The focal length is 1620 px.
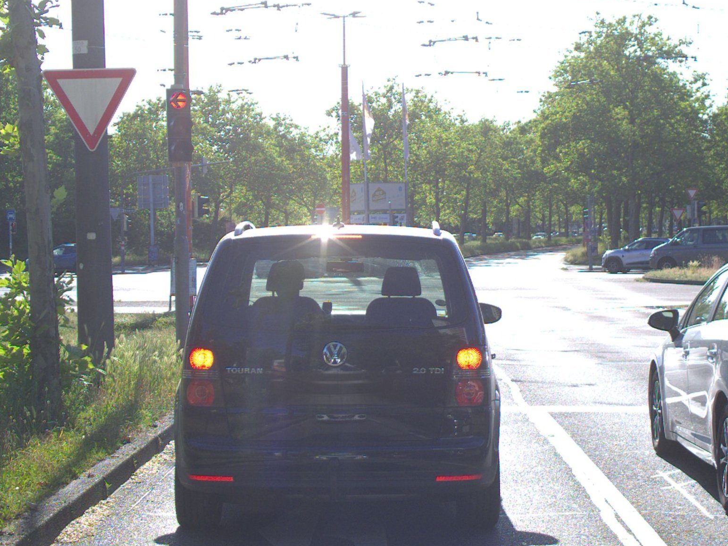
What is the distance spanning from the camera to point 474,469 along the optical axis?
7.97m

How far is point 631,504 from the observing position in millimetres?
9489

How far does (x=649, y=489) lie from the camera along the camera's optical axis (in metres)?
10.2

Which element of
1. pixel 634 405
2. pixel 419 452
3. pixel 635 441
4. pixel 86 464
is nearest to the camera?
pixel 419 452

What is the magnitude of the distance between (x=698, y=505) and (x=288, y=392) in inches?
121

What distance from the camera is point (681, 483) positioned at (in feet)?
34.0

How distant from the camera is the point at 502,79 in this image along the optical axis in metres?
38.6

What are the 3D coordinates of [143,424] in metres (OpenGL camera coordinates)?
(-1.67, -1.13, -12.23)

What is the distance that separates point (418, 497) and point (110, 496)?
91.2 inches

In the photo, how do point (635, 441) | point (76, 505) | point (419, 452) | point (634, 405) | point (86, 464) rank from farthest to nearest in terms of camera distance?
1. point (634, 405)
2. point (635, 441)
3. point (86, 464)
4. point (76, 505)
5. point (419, 452)

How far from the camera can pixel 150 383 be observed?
1368 centimetres

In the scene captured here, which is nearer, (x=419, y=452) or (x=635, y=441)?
(x=419, y=452)

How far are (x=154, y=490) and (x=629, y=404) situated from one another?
666 centimetres

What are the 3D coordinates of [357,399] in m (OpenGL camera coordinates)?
(-0.03, -0.63, -8.07)

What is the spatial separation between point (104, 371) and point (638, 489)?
183 inches

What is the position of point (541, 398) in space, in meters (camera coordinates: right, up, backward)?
(1.77, -1.25, -16.11)

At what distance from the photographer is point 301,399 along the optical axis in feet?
26.5

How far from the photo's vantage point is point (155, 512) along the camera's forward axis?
9242mm

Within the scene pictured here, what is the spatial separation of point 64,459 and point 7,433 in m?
0.72

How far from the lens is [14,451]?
1015 centimetres

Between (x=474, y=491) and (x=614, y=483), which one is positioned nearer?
(x=474, y=491)

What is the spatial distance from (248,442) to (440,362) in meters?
1.03
